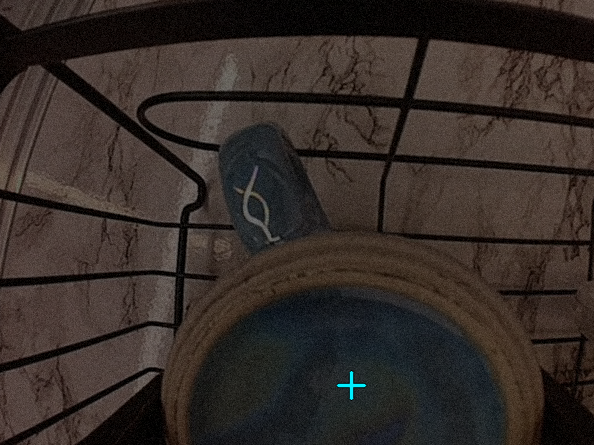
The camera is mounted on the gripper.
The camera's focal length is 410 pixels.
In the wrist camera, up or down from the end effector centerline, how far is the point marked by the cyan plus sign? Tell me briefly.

Roughly 0.022 meters up.

